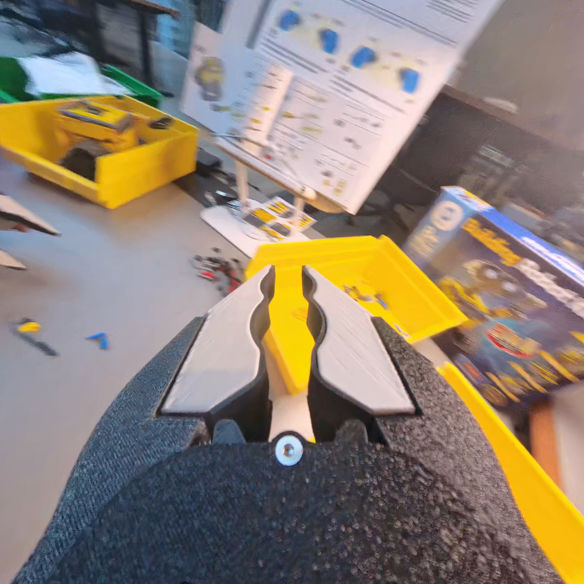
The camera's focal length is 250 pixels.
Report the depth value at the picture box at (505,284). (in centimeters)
around 36.1 centimeters
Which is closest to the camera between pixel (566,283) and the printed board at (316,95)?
pixel (566,283)
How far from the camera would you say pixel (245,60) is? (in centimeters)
around 38.1 centimeters
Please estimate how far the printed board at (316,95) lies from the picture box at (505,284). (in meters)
around 0.398 meters
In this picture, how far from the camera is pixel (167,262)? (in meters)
around 0.428 meters
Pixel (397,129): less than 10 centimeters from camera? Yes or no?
no
